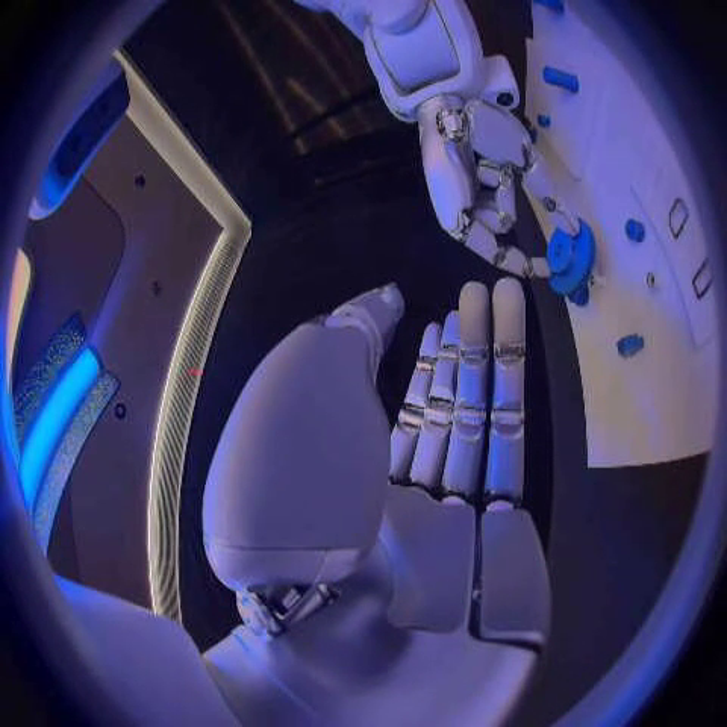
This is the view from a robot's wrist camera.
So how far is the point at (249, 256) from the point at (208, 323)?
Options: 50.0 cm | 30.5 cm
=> 50.0 cm
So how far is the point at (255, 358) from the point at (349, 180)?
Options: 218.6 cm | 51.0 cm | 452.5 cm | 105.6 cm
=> 105.6 cm
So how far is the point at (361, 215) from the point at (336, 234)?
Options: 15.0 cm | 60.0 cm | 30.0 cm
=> 15.0 cm
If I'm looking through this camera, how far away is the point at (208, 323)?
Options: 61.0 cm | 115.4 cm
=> 115.4 cm
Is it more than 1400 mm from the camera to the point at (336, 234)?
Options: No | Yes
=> No
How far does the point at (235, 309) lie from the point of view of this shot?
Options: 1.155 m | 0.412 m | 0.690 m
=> 1.155 m
